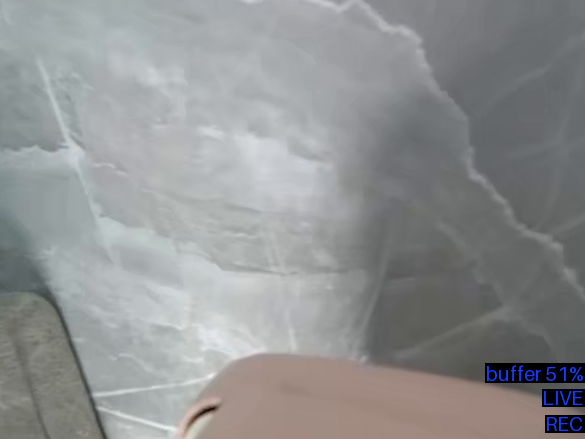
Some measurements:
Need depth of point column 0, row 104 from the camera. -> 16.6 centimeters
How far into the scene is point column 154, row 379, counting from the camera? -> 15.9 centimeters
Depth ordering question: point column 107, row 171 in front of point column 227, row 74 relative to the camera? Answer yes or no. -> no
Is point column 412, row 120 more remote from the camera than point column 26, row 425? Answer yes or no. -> no
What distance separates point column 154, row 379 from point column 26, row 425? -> 3.5 centimeters
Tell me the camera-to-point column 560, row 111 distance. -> 8.7 centimeters
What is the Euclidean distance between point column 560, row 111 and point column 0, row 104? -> 14.6 centimeters
